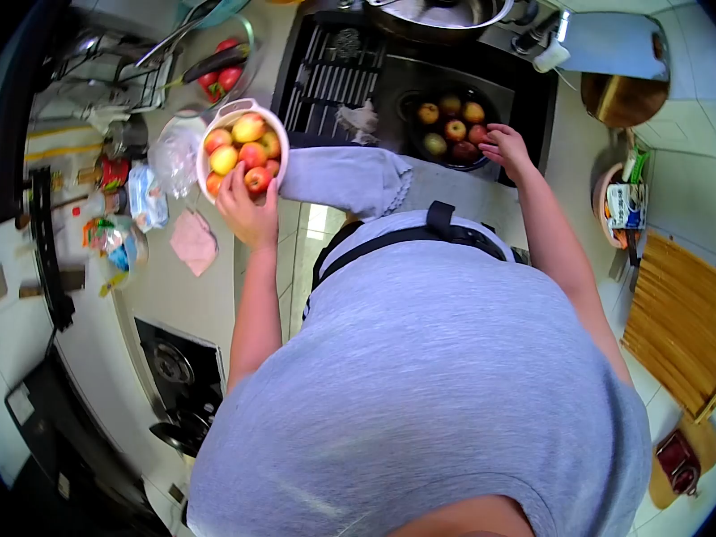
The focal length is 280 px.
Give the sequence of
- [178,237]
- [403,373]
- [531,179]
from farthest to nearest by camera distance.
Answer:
[178,237] → [531,179] → [403,373]

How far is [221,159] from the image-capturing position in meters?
0.46

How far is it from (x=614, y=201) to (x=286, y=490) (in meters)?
0.79

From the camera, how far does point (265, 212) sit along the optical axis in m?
0.44

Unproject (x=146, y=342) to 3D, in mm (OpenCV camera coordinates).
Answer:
(-856, 298, 836)

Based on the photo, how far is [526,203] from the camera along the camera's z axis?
378 mm

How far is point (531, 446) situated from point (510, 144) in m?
0.46

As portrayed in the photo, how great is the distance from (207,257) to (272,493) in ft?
2.21

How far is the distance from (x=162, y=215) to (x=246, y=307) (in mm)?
463

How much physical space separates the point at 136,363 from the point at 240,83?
114.7cm

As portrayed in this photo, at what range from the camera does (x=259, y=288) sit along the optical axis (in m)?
0.44

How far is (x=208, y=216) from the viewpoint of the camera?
0.64 metres

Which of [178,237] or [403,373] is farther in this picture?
[178,237]

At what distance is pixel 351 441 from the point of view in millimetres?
139

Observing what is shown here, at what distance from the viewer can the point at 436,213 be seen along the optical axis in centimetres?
33.1

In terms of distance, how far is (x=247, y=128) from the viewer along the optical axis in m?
0.45

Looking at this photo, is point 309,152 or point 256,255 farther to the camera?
point 309,152

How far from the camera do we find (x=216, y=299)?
72.7 cm

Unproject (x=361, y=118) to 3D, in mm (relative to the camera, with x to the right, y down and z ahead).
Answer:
(6, -327, 538)

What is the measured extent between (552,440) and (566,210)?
629 millimetres

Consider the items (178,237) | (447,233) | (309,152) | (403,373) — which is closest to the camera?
(403,373)

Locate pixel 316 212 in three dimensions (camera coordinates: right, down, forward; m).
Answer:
(-0.347, -0.463, 2.243)

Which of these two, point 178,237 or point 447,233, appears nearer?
point 447,233
